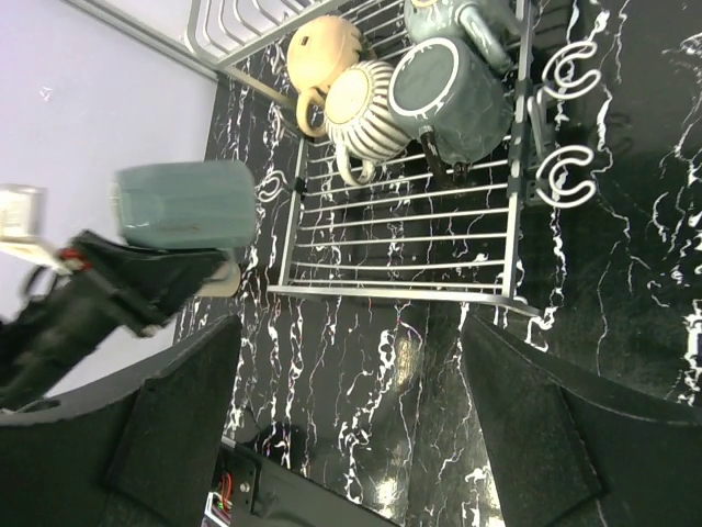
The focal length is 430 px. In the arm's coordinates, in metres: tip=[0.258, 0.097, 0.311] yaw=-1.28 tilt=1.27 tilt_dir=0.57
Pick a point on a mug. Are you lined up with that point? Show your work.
Mug: pixel (364, 132)
Where the gripper would land, going straight down: (584, 364)
Offset right in the image: about -0.144 m
Offset up in the image: about 0.233 m
Image right, in the arm's axes = (cos(yaw), sin(yaw)) = (cos(-1.28), sin(-1.28)) = (0.287, -0.958)
Image up, in the arm's axes = (-sin(yaw), cos(yaw)) = (0.958, 0.287)
Move = offset right * image right + offset up * image up = -0.144 * (0.287, -0.958) + 0.233 * (0.958, 0.287) = (0.182, 0.205) m
New position = tip + move = (0.258, 0.097) + (0.182, 0.205) = (0.440, 0.302) m
Distance to move = sqrt(0.182^2 + 0.205^2) = 0.274 m
Lined up (within 0.02 m)? 0.274 >= 0.02, so no
